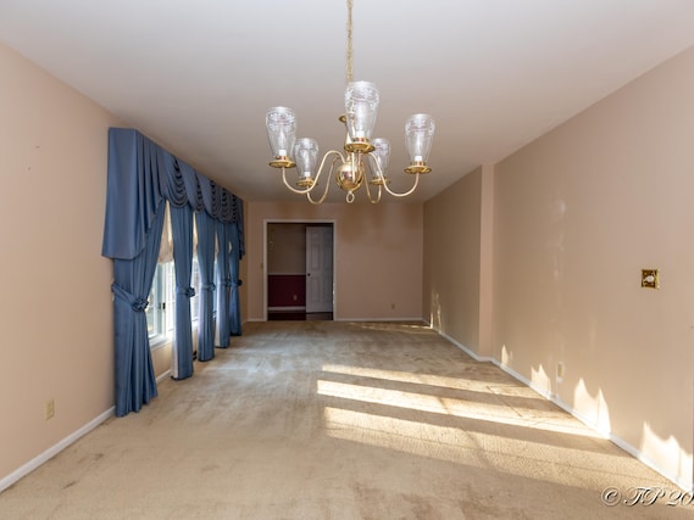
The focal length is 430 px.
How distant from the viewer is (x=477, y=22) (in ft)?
7.17

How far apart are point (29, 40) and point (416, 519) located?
3.27m

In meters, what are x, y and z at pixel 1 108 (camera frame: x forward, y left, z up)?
(2.39, 1.92, 0.84)

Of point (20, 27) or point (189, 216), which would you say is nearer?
point (20, 27)

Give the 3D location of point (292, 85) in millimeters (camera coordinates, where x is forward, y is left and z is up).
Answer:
(2943, 374, 1187)

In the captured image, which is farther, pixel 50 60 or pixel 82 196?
pixel 82 196

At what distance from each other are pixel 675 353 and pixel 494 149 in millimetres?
2722

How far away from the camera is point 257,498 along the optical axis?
233 centimetres

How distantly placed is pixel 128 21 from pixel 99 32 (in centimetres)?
23

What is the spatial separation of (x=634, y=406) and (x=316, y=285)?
26.8 feet

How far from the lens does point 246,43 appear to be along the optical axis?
2.39 m

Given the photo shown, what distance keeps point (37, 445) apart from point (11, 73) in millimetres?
2230

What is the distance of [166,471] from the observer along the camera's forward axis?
2.61 metres

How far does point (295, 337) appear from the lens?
690 cm

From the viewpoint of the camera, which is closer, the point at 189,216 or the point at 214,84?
the point at 214,84

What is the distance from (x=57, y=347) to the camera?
2.88 meters

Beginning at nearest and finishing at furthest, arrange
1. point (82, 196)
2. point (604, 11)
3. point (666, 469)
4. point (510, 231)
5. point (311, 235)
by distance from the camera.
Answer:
1. point (604, 11)
2. point (666, 469)
3. point (82, 196)
4. point (510, 231)
5. point (311, 235)

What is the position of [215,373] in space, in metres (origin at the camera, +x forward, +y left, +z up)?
(4.84, 1.48, -1.27)

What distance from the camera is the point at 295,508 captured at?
224cm

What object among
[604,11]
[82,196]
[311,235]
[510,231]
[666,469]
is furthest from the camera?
[311,235]

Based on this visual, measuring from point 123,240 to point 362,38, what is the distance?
242 centimetres

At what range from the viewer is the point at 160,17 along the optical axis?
2134 millimetres

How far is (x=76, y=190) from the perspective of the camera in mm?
3063
